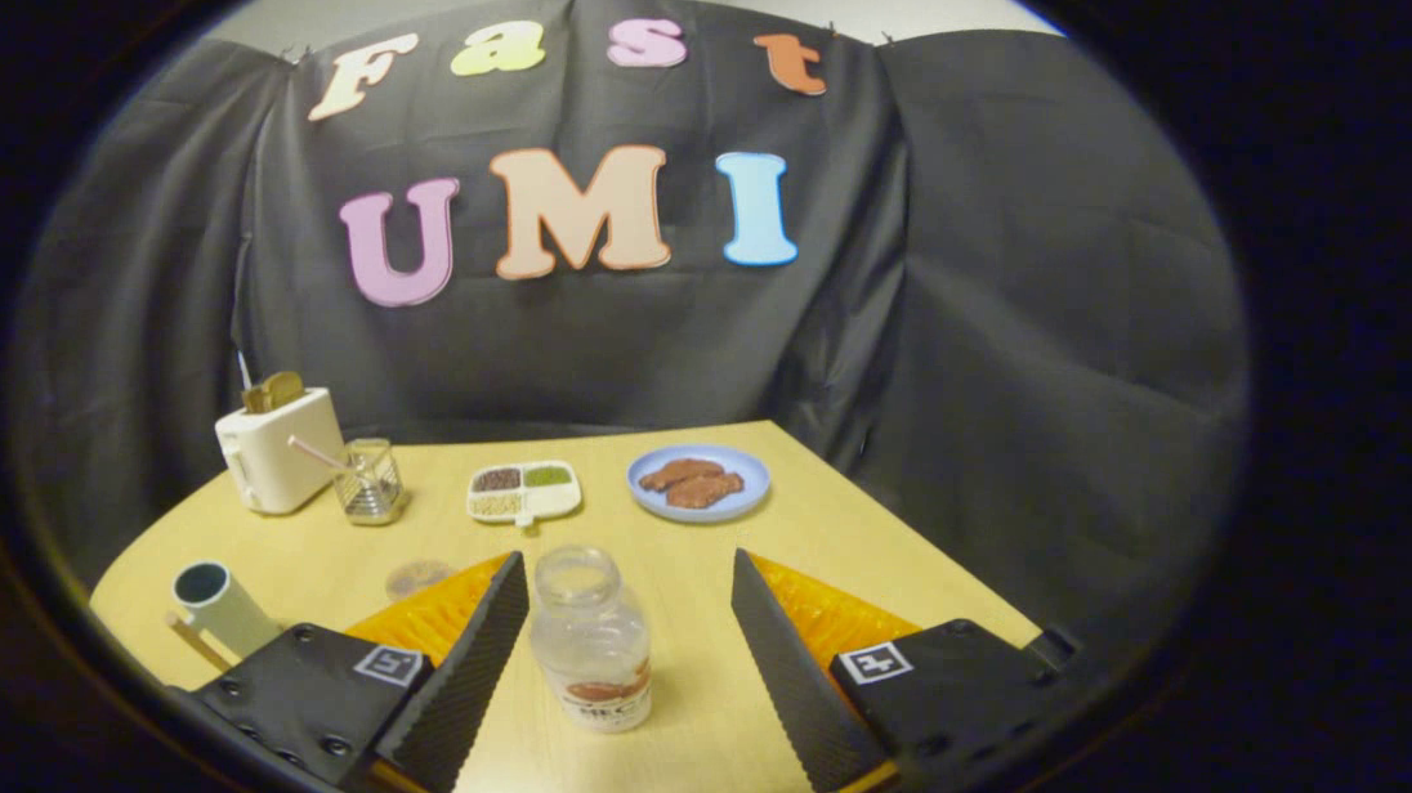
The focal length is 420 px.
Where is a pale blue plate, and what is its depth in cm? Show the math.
Pixel: (733, 460)
Opposite edges: (628, 483), (769, 483)
Span in pixels = 769 - 628 = 141 px
Physical span: about 18.0 cm
Depth = focal length * physical span / span in pixels = 420 * 18.0 / 141 = 53.6 cm
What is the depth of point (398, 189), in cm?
67.5
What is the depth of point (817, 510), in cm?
45.5
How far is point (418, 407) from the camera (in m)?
0.864
